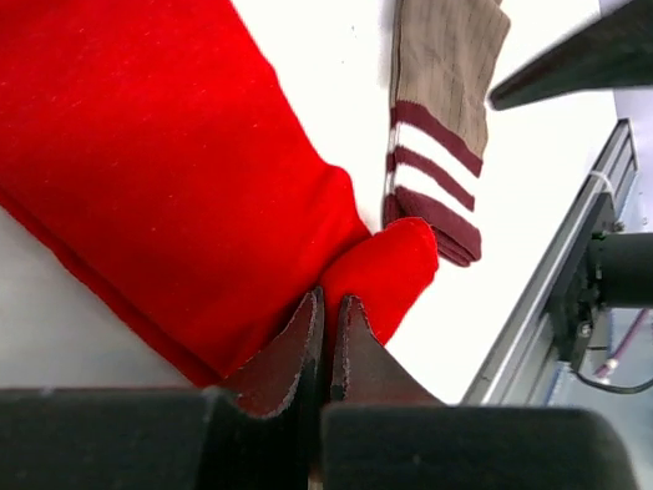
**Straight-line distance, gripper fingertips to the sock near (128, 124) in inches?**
My estimate: 3.0 inches.

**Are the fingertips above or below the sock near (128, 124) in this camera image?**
In the camera image, the fingertips are below the sock near (128, 124).

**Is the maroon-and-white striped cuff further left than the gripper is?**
nope

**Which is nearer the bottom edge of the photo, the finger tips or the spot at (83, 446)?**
The spot at (83, 446) is nearer the bottom of the photo than the finger tips.

